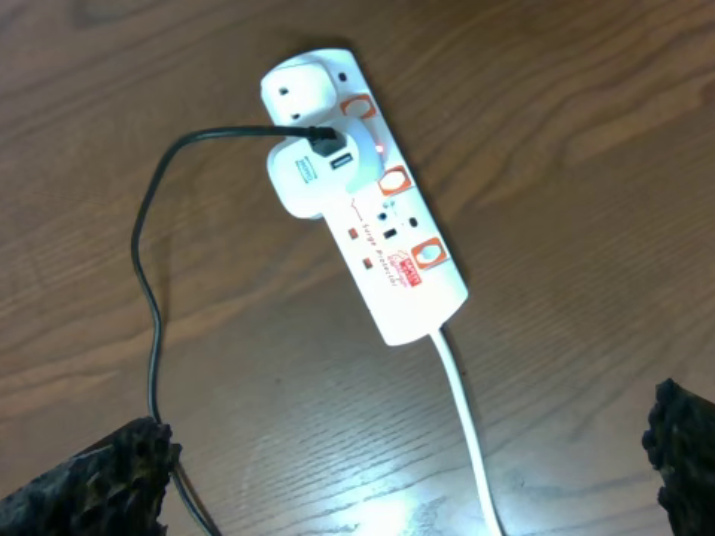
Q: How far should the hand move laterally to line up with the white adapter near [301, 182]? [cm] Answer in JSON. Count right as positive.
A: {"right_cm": -5}
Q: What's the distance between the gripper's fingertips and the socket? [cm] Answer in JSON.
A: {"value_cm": 24}
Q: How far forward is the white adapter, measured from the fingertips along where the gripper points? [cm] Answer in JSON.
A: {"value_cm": 21}
